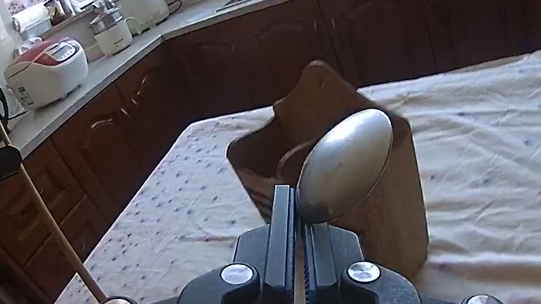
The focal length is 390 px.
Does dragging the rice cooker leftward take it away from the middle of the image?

yes

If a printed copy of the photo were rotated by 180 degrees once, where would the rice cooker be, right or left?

right

